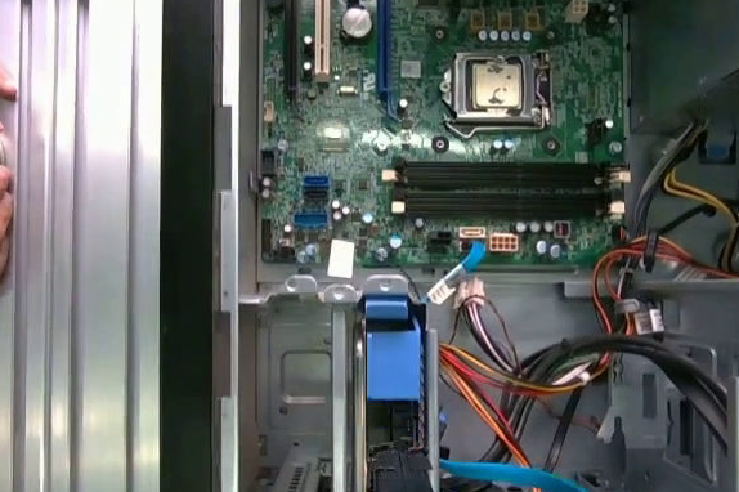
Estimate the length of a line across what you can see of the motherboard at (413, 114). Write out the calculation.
Actual size ≈ 24.8 cm
Opposite edges: (261, 114), (625, 114)
Apparent size = 625 - 261 = 364 px
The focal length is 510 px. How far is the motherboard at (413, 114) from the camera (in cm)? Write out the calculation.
Depth = focal length × actual size / apparent size = 510 × 24.8 / 364 = 34.7 cm
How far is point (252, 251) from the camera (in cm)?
32.7
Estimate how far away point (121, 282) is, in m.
0.359
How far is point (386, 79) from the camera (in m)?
0.340
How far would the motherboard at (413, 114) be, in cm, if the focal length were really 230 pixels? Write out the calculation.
Depth = focal length × actual size / apparent size = 230 × 24.8 / 364 = 15.7 cm
